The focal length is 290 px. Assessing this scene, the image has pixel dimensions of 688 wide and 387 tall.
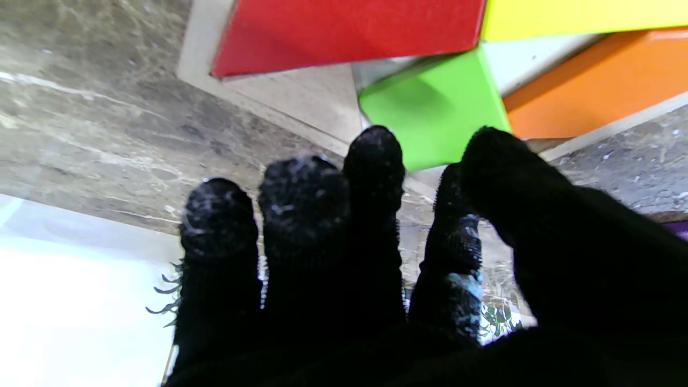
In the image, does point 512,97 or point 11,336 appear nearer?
point 512,97

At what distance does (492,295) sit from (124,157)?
1.481 ft

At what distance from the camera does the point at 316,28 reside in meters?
0.093

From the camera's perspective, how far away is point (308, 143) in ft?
0.539

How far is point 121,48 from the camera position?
0.396ft

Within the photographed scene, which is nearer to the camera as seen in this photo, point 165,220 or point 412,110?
point 412,110

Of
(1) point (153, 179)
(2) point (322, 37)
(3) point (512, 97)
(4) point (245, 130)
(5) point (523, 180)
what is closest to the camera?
(5) point (523, 180)

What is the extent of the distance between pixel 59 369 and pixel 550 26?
0.391m

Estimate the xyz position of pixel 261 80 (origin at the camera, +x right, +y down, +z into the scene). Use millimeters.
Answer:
(-32, -42, 113)

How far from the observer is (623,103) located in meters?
0.108

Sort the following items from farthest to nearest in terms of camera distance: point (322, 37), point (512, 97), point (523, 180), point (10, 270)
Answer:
point (10, 270)
point (512, 97)
point (322, 37)
point (523, 180)

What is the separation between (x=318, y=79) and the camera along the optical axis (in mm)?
112

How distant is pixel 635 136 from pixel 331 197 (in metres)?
0.158

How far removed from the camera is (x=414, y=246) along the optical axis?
0.281 m

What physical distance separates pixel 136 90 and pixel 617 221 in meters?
0.182

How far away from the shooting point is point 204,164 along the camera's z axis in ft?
0.627

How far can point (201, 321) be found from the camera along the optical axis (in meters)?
0.082

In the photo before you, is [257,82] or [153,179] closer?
[257,82]

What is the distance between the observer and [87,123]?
166mm

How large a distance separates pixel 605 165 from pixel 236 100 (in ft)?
0.625

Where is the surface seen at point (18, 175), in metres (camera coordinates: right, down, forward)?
(-0.261, -0.012, 0.229)

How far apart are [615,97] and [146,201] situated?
0.305m

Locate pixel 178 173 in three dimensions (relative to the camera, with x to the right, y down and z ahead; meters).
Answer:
(-0.116, -0.012, 0.203)
